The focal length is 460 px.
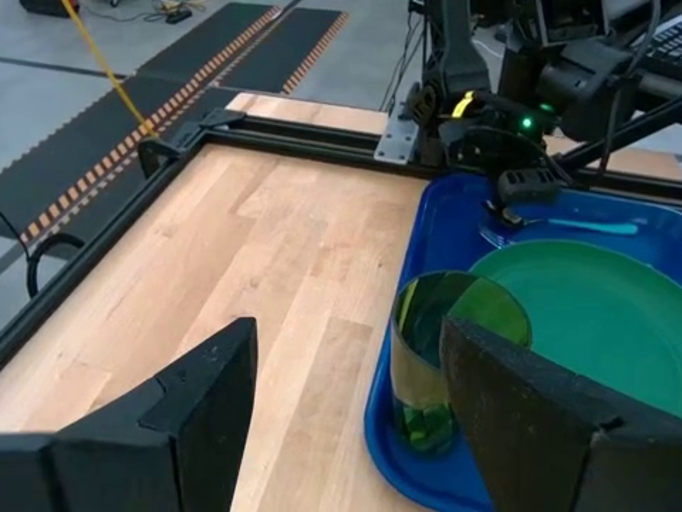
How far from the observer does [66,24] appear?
342.5 centimetres

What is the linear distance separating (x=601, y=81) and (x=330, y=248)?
325 mm

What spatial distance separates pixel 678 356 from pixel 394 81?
8.478 feet

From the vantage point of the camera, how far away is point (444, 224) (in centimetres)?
61.3

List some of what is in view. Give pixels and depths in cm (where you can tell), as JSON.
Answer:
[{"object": "cup", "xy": [441, 361]}, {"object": "plate", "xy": [618, 327], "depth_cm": 49.0}]

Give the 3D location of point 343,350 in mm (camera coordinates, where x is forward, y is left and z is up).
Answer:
(474, -1, -97)

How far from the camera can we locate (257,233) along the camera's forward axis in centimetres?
59.5

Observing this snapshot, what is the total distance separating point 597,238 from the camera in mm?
608

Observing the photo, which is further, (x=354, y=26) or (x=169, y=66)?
(x=354, y=26)

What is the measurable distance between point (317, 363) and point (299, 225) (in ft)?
0.693

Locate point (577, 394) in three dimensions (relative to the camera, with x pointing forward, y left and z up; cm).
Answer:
(6.9, -3.4, -2.0)

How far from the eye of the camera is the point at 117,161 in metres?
2.147

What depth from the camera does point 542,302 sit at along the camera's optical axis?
0.512 meters

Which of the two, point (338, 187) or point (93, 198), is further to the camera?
point (93, 198)

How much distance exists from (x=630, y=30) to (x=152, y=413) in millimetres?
962

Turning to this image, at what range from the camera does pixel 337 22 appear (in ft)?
11.300

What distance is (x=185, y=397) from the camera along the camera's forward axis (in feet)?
0.213

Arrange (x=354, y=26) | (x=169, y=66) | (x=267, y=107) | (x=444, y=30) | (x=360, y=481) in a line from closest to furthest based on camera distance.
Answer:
(x=360, y=481)
(x=444, y=30)
(x=267, y=107)
(x=169, y=66)
(x=354, y=26)
